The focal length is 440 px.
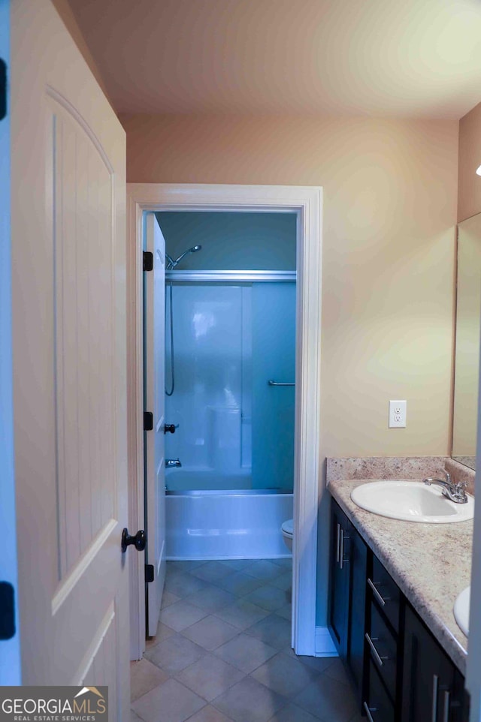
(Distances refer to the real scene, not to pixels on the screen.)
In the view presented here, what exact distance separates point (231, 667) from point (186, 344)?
7.43ft

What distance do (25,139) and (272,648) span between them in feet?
7.55

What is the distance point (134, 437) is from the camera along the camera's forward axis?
2010 mm

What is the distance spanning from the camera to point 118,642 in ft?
3.95

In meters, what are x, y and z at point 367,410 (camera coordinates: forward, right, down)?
(2.06, 0.60, 0.23)

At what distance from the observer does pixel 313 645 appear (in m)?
2.08

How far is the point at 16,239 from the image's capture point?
635 mm

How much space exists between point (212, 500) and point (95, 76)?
2.46 m

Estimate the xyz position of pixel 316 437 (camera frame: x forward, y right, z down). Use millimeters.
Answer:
(2031, 354, 354)

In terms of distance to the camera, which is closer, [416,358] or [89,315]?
[89,315]

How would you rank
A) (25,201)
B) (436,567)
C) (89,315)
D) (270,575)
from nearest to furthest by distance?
(25,201)
(89,315)
(436,567)
(270,575)

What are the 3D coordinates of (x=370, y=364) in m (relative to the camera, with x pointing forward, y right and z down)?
(2.05, 0.61, 0.02)

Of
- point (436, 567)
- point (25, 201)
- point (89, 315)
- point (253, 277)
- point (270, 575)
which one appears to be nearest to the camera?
point (25, 201)

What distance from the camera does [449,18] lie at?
4.50 ft

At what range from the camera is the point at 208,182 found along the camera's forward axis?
1.97 metres

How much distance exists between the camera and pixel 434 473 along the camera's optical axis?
2.06 metres

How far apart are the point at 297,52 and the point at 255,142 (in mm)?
470

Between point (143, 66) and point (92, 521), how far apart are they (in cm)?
158

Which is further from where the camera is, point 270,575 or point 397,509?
point 270,575

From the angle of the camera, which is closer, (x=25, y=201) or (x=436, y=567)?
(x=25, y=201)

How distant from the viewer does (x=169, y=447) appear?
11.8ft

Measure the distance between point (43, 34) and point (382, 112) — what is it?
165cm

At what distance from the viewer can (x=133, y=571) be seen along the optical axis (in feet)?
6.60
